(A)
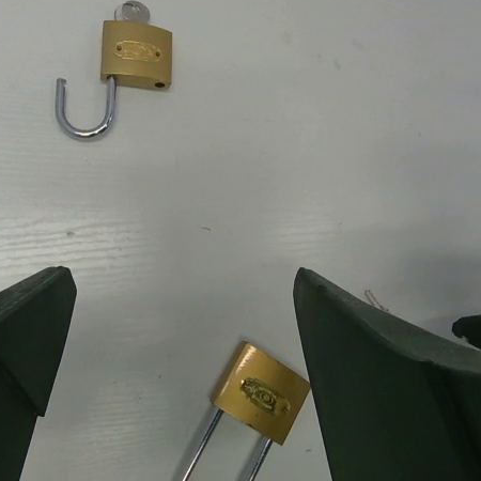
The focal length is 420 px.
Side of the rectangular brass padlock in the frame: left.
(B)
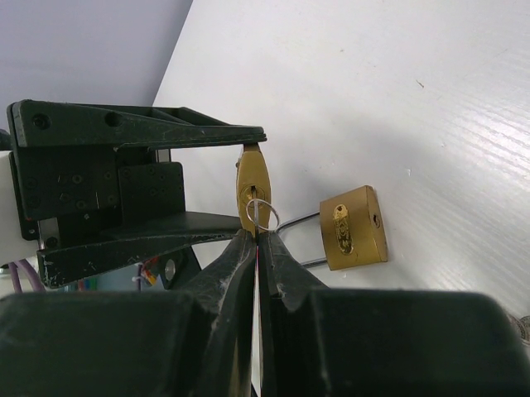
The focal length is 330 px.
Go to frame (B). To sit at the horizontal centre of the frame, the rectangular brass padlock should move left.
